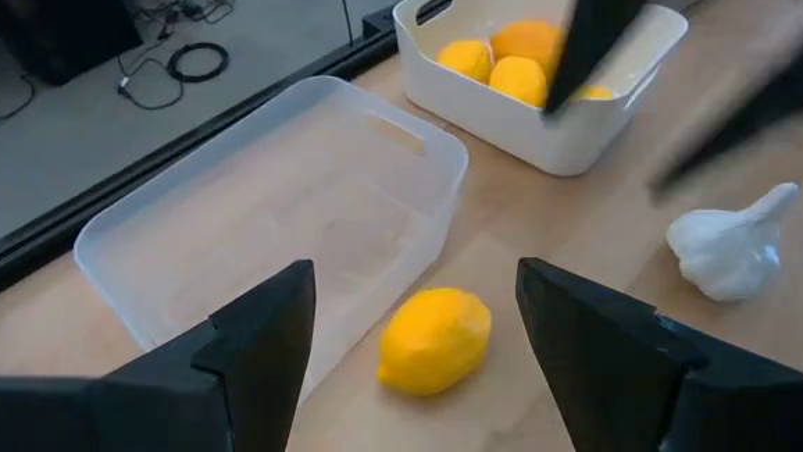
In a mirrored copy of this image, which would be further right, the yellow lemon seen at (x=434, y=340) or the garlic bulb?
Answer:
The yellow lemon
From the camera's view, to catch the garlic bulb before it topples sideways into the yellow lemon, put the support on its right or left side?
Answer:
Left
